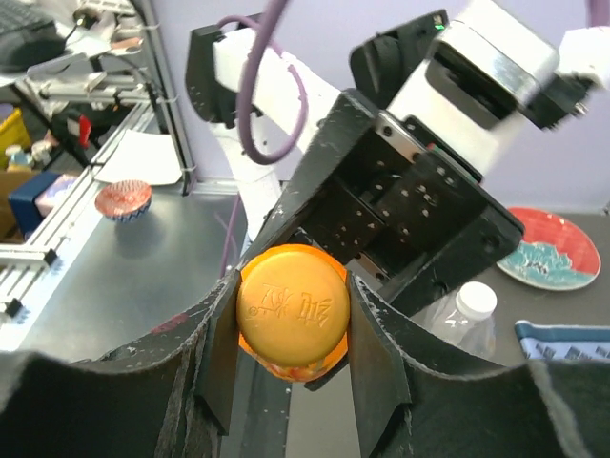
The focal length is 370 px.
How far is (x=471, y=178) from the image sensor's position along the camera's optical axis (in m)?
0.176

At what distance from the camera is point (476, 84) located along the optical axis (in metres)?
0.150

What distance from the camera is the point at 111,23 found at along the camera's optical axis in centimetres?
133.5

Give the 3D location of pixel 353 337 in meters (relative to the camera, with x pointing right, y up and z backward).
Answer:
(0.017, -0.036, -0.129)

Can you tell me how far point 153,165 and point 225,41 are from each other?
2.037ft

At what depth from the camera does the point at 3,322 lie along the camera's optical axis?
64.9cm

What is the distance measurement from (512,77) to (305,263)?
0.102m

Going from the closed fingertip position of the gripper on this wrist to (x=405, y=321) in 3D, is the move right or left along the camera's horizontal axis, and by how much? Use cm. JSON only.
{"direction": "right", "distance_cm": 3.0}

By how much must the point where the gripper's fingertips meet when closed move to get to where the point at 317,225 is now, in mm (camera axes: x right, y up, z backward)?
(12, 24, -86)

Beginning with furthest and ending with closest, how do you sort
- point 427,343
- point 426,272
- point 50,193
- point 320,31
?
1. point 50,193
2. point 320,31
3. point 426,272
4. point 427,343

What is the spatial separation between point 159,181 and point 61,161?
5.933ft

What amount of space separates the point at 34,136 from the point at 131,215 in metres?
2.262

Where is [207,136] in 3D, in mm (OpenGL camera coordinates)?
(-220, 214, -840)

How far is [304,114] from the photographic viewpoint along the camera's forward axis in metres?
0.332

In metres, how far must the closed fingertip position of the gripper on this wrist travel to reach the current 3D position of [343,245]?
0.089

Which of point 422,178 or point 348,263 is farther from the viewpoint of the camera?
point 348,263

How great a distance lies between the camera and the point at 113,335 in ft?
2.078

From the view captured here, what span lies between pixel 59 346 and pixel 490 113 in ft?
2.346

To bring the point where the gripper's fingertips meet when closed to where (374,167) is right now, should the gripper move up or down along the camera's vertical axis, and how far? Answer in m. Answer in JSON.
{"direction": "up", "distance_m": 0.057}

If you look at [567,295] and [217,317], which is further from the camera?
[567,295]

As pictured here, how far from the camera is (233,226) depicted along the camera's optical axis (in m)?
0.809

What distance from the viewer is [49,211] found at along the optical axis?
1325mm

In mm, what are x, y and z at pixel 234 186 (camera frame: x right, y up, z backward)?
(-169, 110, -904)

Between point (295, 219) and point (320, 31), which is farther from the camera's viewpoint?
point (320, 31)

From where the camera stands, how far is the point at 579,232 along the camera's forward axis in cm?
75.1

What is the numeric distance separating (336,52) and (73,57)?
1.409 ft

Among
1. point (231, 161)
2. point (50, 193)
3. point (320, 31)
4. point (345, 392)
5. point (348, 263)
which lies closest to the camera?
point (348, 263)
